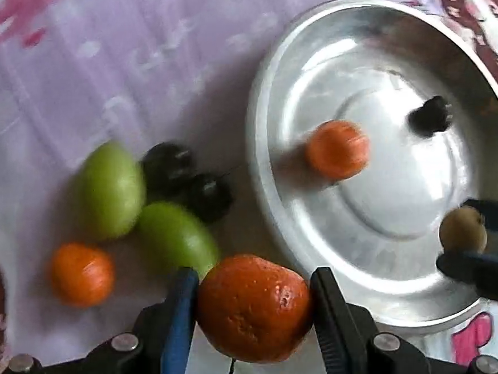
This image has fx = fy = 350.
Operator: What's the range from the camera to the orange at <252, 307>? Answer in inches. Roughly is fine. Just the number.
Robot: 4
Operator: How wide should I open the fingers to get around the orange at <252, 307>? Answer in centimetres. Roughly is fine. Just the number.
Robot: 3
